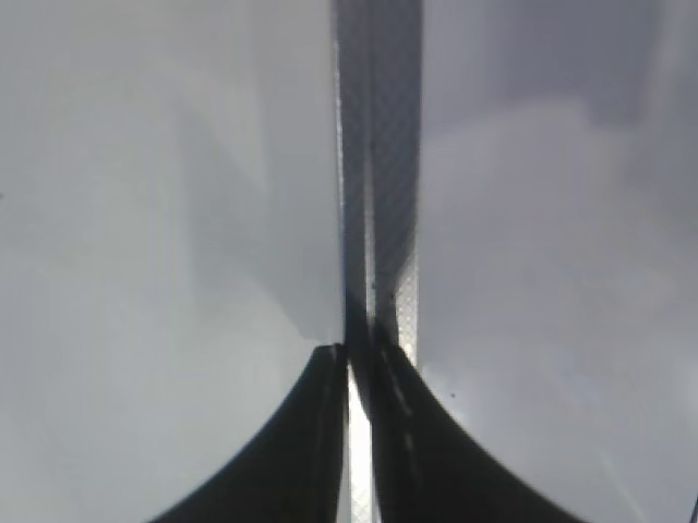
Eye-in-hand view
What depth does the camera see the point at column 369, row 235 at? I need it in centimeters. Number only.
12

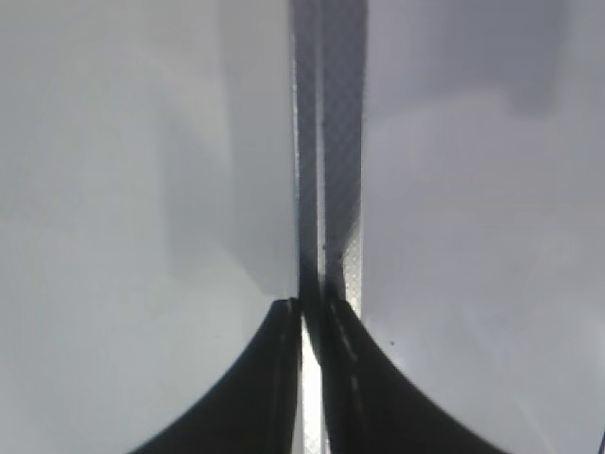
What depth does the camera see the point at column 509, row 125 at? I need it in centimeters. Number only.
12

